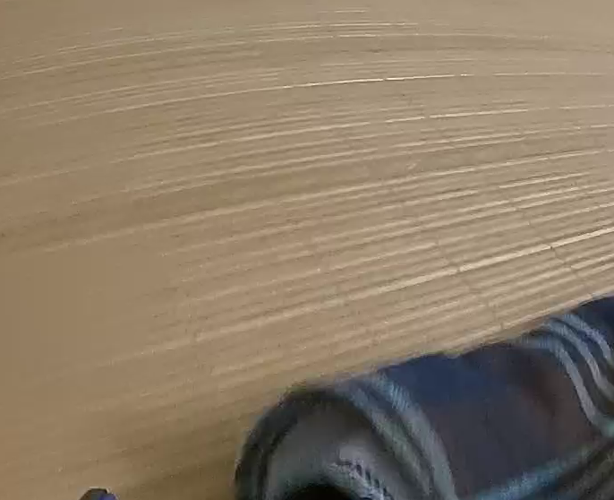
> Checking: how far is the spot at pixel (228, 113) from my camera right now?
14.6 in.
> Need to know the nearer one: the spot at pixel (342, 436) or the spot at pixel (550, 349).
The spot at pixel (342, 436).
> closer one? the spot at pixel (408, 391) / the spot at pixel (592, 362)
The spot at pixel (408, 391).
